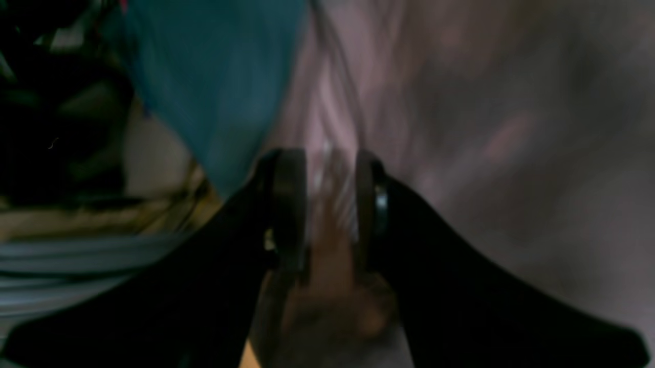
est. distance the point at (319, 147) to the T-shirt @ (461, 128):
0.075 metres
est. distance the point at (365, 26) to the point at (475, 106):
0.071 metres
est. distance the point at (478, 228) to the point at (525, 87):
0.057 metres
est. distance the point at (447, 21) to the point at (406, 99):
0.036 metres
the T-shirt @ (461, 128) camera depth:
0.118 metres
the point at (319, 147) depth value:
0.162 metres
